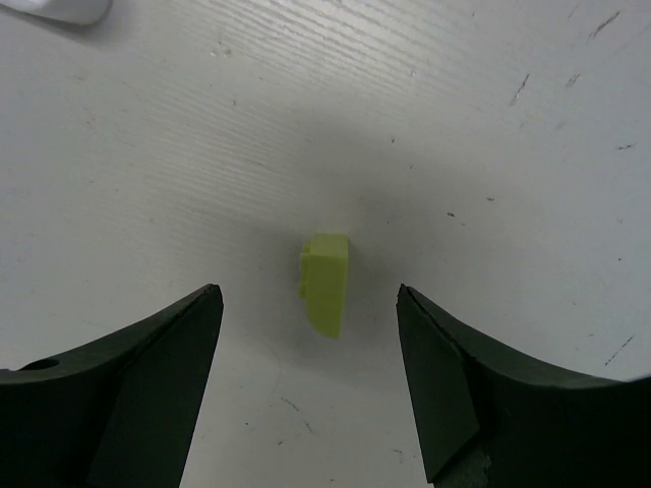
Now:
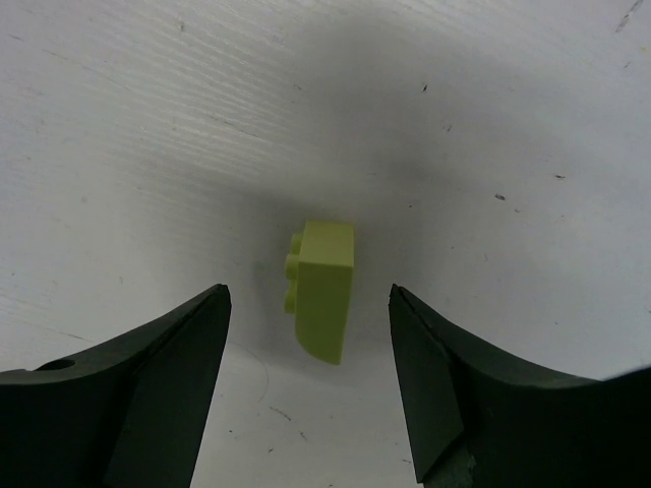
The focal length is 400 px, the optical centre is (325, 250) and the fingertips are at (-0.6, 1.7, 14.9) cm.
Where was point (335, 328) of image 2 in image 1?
[335, 308]
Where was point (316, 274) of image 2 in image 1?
[322, 265]
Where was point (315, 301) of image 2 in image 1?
[321, 285]
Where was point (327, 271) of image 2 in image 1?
[329, 262]
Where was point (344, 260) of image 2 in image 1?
[341, 254]
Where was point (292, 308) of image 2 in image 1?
[304, 294]
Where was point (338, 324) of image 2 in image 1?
[337, 305]
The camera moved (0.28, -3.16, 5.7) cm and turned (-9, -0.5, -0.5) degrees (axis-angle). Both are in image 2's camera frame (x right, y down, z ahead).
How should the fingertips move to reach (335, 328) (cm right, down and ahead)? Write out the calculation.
Match in image 1: (335, 308)
Lens distortion: small
Without the rotation = (335, 308) rotated by (9, 0.5, 0.5) degrees = (338, 245)
Shift in y = 245 - 328 = -83 px
Pixels from centre = 245 - 250 = -5 px
Depth = (focal length * move down - pixels from centre * move ahead) / shift = (400 * (-3.16) - (-5) * 5.7) / (-83) = (-1264 - (-28.5)) / (-83) = -1235.5 / (-83) = 14.9 cm
Right of the camera = (x - centre x) * depth / focal length = (335 - 325) * 14.9 / 400 = 0.4 cm
Down from the camera = (y - centre y) * depth / focal length = (328 - 250) * 14.9 / 400 = 2.9 cm
Offset = (right, down, depth) - fingertips = (0.4, 2.9, 14.9) - (-0.6, 1.7, 14.9) = (1.0, 1.2, 0.0) cm
Between the fingers? yes
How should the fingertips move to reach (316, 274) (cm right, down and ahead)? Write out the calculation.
Match in image 1: (322, 265)
Lens distortion: small
Without the rotation = (322, 265) rotated by (9, 0.5, 0.5) degrees = (326, 202)
Shift in y = 202 - 274 = -72 px
Pixels from centre = 202 - 250 = -48 px
Depth = (focal length * move down - pixels from centre * move ahead) / shift = (400 * (-3.16) - (-48) * 5.7) / (-72) = (-1264 - (-273.6)) / (-72) = -990.4 / (-72) = 13.8 cm
Right of the camera = (x - centre x) * depth / focal length = (316 - 325) * 13.8 / 400 = -0.3 cm
Down from the camera = (y - centre y) * depth / focal length = (274 - 250) * 13.8 / 400 = 0.8 cm
Offset = (right, down, depth) - fingertips = (-0.3, 0.8, 13.8) - (-0.6, 1.7, 14.9) = (0.3, -0.9, -1.1) cm
Between the fingers? maybe
